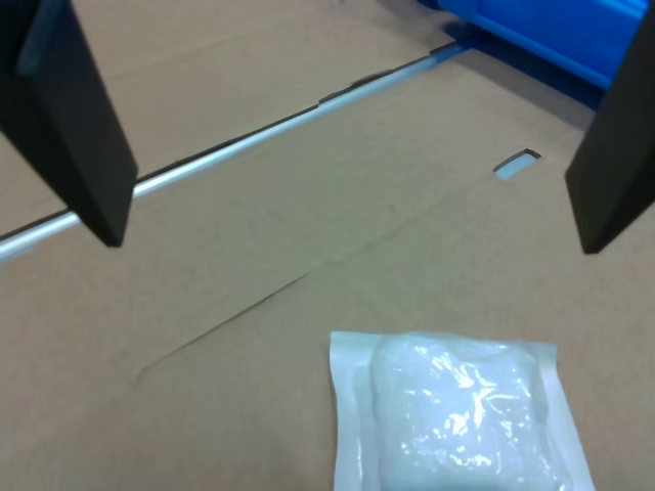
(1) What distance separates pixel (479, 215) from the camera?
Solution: That's 25.8 cm.
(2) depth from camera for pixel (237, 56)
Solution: Roughly 33.3 cm from the viewpoint.
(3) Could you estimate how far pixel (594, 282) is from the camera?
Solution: Roughly 23.6 cm from the viewpoint.
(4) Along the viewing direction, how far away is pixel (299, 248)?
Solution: Around 23.9 cm.
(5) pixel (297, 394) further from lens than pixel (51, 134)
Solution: Yes.
